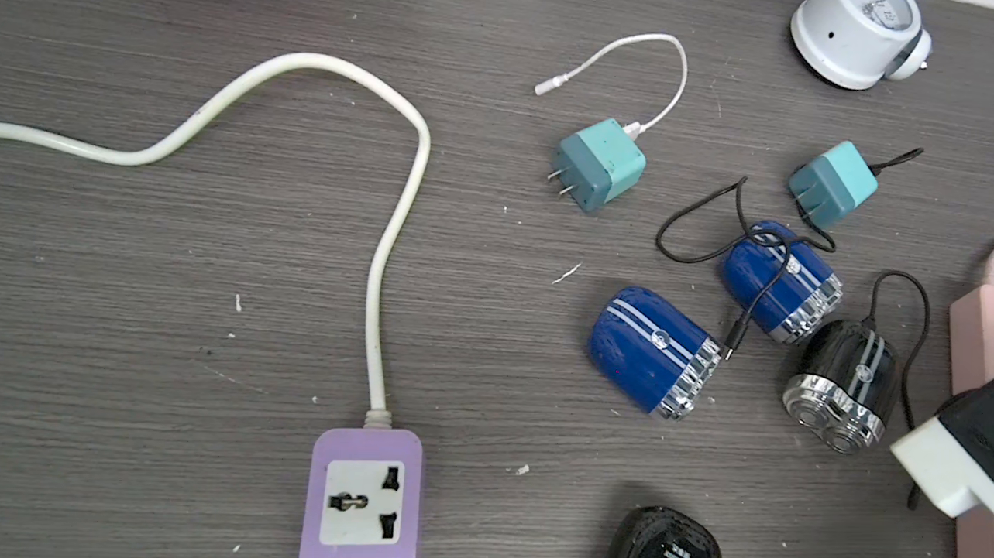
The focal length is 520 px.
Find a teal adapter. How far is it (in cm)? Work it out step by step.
Position in the image: (599, 159)
Edge pixels: (563, 186), (632, 139)
Apparent size = √((632 − 563)² + (186 − 139)²) = 83 px
Physical size ≈ 5.3 cm
Distance = focal length × physical size / apparent size = 520 × 5.3 / 83 = 33.2 cm
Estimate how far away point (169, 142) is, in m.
0.298
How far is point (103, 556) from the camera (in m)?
0.231
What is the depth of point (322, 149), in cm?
32.4
